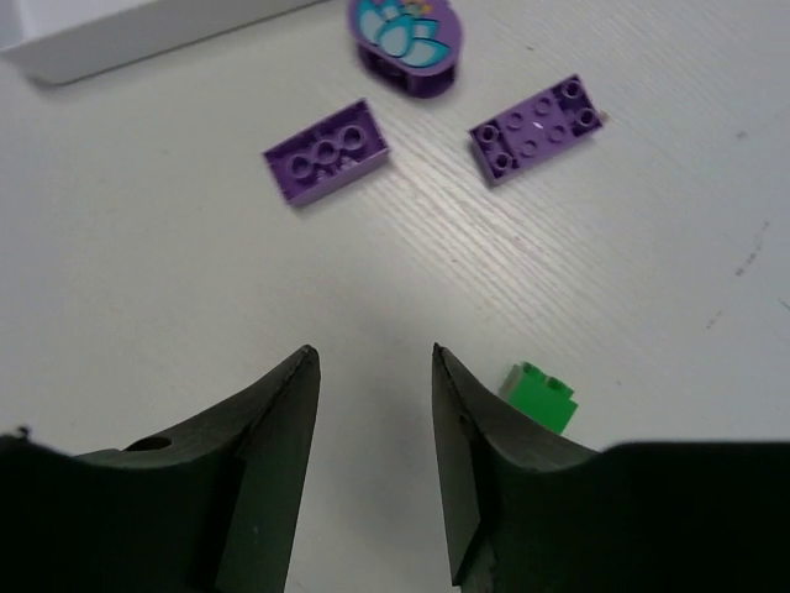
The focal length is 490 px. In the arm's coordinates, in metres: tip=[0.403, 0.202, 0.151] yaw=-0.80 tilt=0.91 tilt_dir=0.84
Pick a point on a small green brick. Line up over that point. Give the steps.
Small green brick: at (540, 398)
Going straight down, the gripper lands at: (404, 337)
Error right in the image: about 0.071 m
Error up in the image: about -0.029 m
Image right, in the arm's axes = (cos(yaw), sin(yaw)) = (cos(-0.80), sin(-0.80)) = (0.697, -0.717)
Image up, in the arm's axes = (-sin(yaw), cos(yaw)) = (0.717, 0.697)
Move = error right * image right + error up * image up = 0.071 * (0.697, -0.717) + (-0.029) * (0.717, 0.697) = (0.029, -0.071) m
Goal = tip + move = (0.403, 0.202) + (0.029, -0.071) = (0.432, 0.131) m
Length of the move = sqrt(0.029^2 + (-0.071)^2) = 0.077 m
Lined up to begin with (within 0.02 m)? 0.077 >= 0.02, so no
